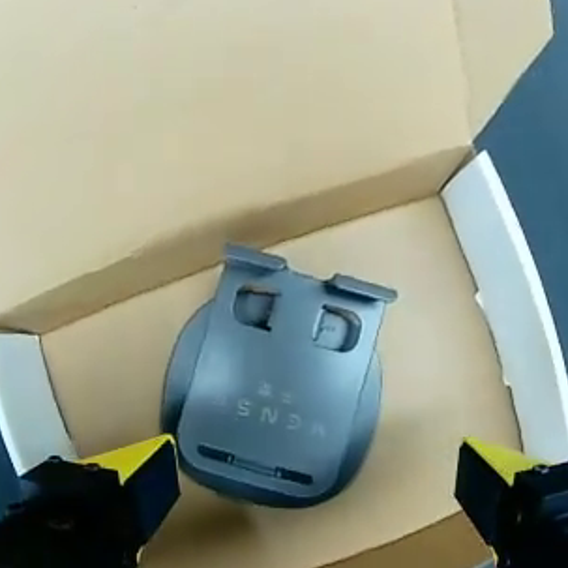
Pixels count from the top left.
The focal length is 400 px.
Operator: Edge to edge, how wide is the dark grey metal phone stand at 272,394 in centimetres? Round it. Write numbers in words.
Robot: eight centimetres
Operator: For this image, determine the depth of the dark grey metal phone stand at 272,394. I need it in centimetres. Round it. Write numbers in words.
Robot: thirteen centimetres
